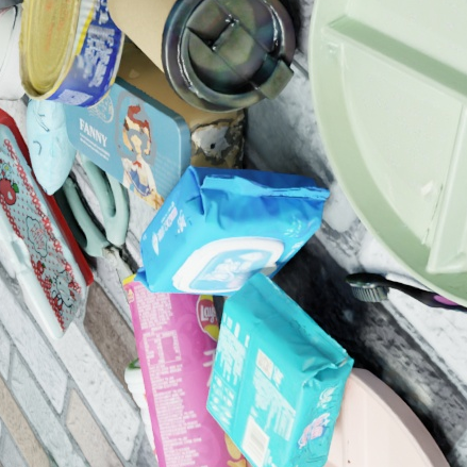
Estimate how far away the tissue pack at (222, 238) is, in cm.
67.3
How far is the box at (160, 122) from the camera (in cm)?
75.6
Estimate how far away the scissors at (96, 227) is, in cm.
93.7
